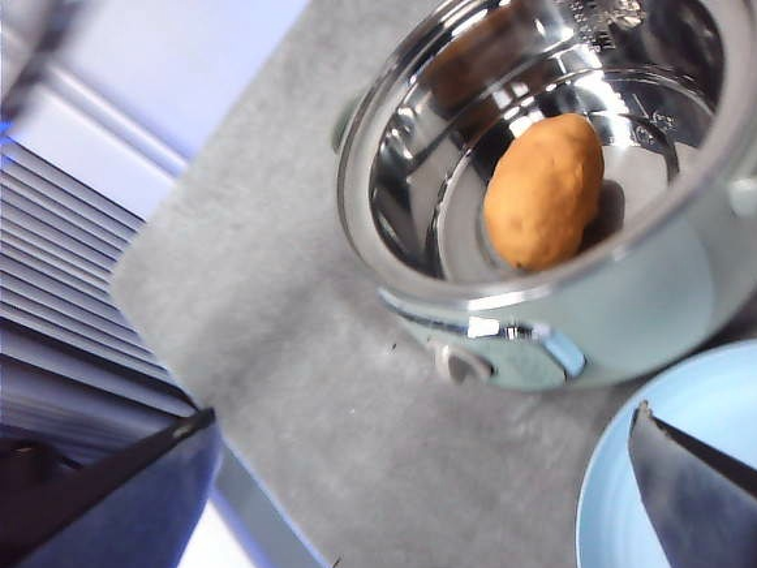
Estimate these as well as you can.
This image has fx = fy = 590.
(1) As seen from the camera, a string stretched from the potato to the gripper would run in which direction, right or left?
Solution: Left.
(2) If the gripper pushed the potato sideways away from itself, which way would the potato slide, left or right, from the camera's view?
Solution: Right.
